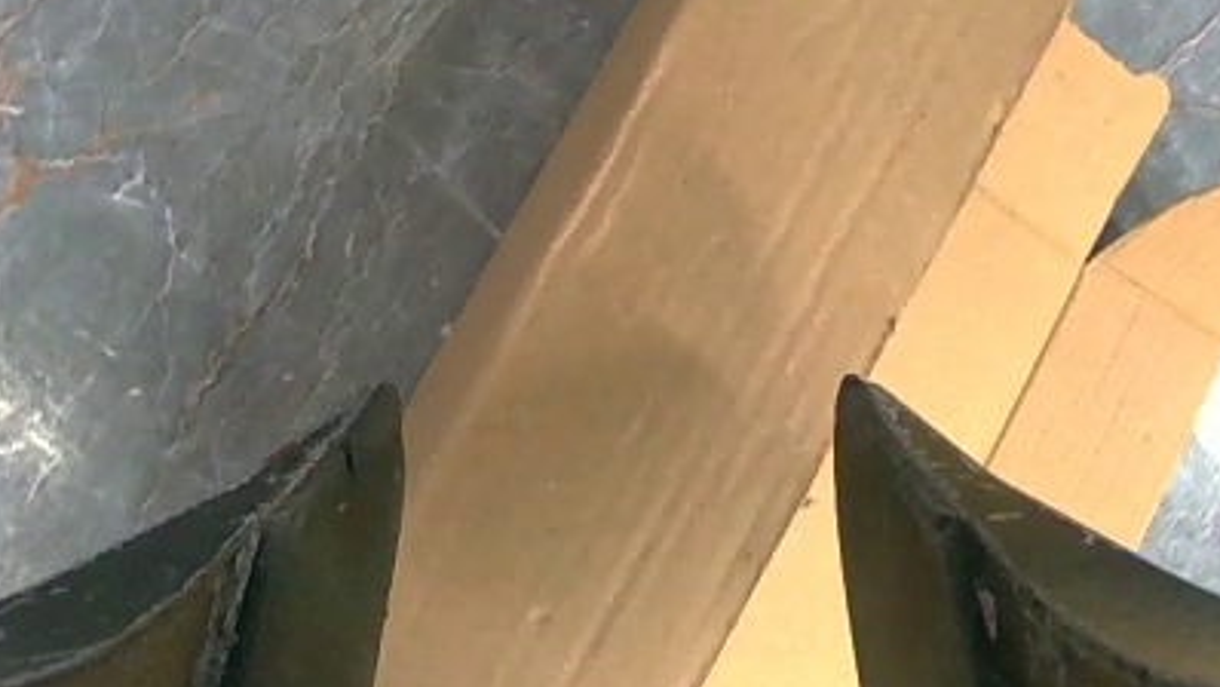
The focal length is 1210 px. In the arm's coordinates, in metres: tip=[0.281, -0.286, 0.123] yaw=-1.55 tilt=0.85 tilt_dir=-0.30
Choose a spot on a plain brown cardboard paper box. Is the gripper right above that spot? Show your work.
Plain brown cardboard paper box: pixel (752, 188)
Going straight down, the gripper lands at: (562, 388)
Error right in the image ≈ 0.028 m
Error up in the image ≈ 0.028 m
Image right, in the arm's axes = (cos(yaw), sin(yaw)) = (cos(-1.55), sin(-1.55)) = (0.021, -1.000)
Image up, in the arm's axes = (-sin(yaw), cos(yaw)) = (1.000, 0.021)
Move = error right × image right + error up × image up = 0.028 × (0.021, -1.000) + 0.028 × (1.000, 0.021) = (0.029, -0.027) m
Target = tip + move = (0.281, -0.286) + (0.029, -0.027) = (0.310, -0.313) m
Length of the move = √(0.029² + (-0.027)²) = 0.040 m
Lined up (within 0.02 m)? 0.040 ≥ 0.02, so no
